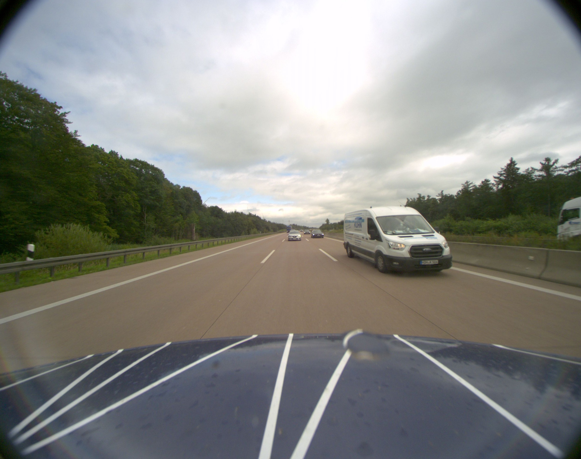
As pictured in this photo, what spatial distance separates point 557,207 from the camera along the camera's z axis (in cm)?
5476

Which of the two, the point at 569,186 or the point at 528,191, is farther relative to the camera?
the point at 528,191

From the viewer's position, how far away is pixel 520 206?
252ft

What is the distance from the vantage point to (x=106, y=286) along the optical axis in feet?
21.7

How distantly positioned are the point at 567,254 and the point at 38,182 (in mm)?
39109

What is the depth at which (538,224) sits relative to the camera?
132ft

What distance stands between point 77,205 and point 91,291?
29.4 meters

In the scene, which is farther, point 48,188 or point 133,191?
point 133,191

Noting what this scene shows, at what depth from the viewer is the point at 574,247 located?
5951 millimetres

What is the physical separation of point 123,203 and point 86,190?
2544 cm

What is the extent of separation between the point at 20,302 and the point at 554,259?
13912mm

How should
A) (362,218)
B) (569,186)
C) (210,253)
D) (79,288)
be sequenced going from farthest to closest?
(569,186), (210,253), (362,218), (79,288)

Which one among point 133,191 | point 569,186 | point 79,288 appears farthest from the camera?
point 569,186

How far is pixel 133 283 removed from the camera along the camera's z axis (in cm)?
698

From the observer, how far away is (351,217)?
11.7 metres

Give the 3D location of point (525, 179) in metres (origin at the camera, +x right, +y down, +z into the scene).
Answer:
(87.37, -19.55, 76.20)

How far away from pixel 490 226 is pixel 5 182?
8072 cm

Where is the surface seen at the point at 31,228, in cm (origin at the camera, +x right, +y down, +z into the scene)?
(-2801, -30, 2197)

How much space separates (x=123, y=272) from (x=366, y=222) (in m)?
12.2

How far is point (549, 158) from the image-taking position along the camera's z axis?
2675 inches

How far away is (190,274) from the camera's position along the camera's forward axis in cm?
817

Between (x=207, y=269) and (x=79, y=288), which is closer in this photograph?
(x=79, y=288)

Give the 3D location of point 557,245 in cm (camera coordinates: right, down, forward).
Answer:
(797, 42, 612)
